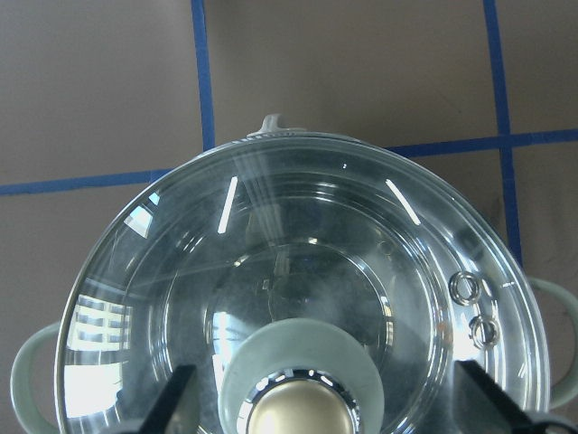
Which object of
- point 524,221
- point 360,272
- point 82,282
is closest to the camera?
point 82,282

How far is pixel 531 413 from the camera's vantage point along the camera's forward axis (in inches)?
7.90

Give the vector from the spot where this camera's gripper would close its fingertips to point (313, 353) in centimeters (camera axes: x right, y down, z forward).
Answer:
(-0.3, -0.6, 0.1)

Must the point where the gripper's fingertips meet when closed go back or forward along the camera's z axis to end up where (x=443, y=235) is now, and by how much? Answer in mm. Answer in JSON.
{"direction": "forward", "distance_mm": 61}

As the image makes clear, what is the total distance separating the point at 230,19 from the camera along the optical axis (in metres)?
0.35

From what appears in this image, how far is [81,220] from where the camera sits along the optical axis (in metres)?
0.35

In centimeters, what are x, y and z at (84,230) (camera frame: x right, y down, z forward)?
(-17.5, 1.3, 34.8)

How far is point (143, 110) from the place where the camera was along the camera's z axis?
0.35 metres

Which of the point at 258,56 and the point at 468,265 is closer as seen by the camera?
the point at 468,265

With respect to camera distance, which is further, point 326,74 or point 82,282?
point 326,74

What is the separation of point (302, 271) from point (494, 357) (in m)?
0.12

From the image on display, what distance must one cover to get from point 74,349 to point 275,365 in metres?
0.12

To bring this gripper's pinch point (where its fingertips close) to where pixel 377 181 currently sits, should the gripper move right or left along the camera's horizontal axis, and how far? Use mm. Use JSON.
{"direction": "right", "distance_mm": 33}

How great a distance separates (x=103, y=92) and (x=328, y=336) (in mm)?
293

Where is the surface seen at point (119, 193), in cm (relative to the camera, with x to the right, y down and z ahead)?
(-14.6, -1.8, 34.7)

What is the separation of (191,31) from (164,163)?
0.11 m

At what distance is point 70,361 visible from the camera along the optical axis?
208 mm

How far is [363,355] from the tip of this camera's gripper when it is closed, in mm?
22

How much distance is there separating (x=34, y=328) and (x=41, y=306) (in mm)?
20

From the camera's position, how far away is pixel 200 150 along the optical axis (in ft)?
1.14

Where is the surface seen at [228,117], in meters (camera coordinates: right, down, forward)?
(-0.055, -0.080, 0.346)

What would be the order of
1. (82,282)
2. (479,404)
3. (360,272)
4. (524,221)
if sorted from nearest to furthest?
(479,404) < (82,282) < (360,272) < (524,221)

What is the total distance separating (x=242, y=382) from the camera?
0.531ft

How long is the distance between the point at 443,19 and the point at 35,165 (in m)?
0.36

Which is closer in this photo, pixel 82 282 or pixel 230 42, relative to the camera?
pixel 82 282

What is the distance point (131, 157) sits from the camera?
348 millimetres

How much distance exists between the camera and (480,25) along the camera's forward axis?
341 millimetres
